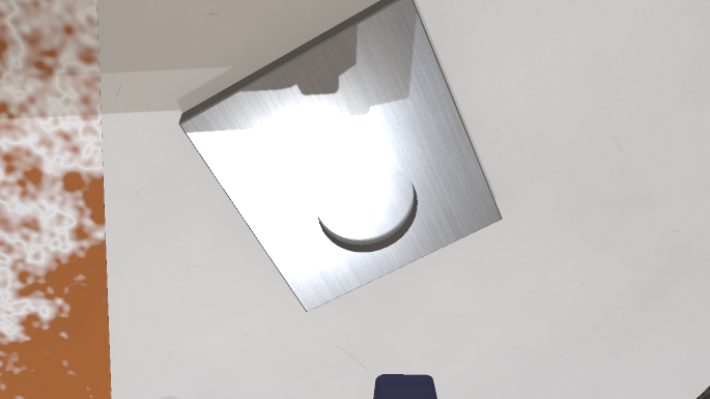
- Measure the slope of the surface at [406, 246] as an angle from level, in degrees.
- about 0°
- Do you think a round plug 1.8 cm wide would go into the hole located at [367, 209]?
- yes
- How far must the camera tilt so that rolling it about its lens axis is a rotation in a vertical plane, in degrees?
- about 63°
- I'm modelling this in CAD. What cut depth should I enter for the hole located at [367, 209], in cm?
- about 0.5 cm
